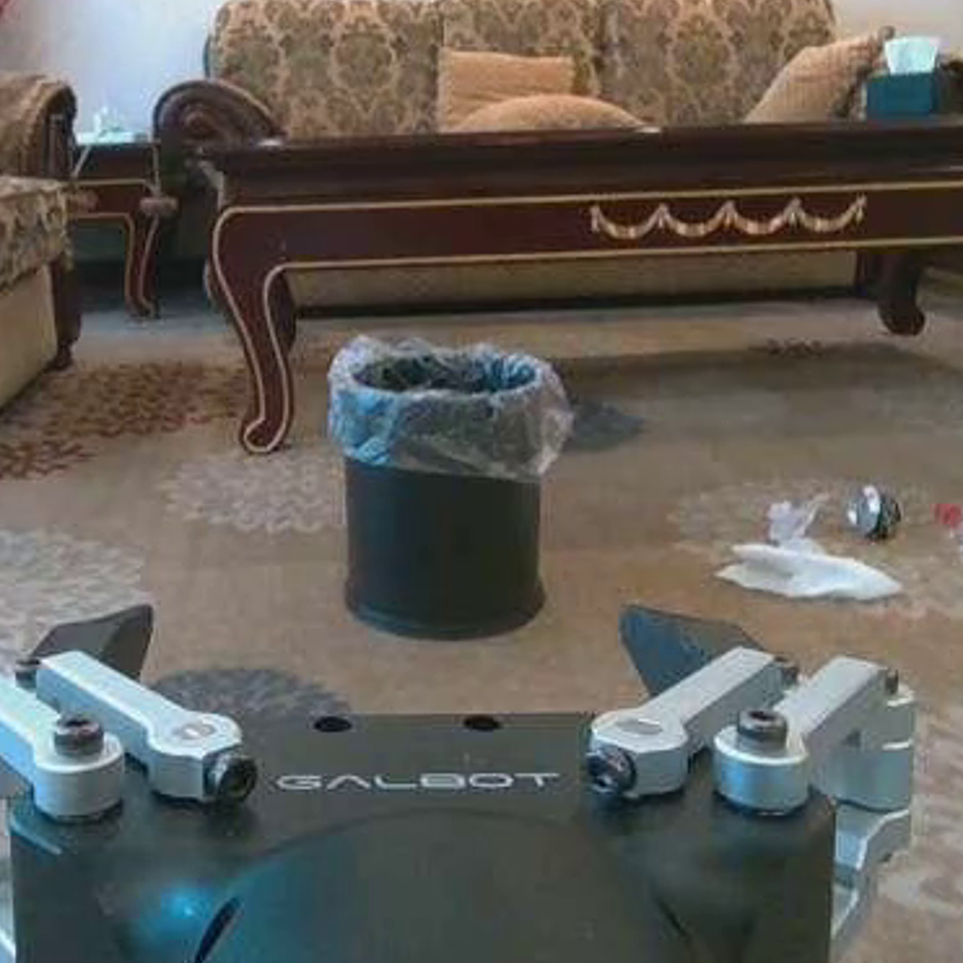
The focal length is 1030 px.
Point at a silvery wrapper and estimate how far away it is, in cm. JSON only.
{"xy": [478, 411], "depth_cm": 101.6}
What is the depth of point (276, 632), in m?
1.108
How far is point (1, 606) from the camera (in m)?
1.188
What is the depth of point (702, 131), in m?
1.504
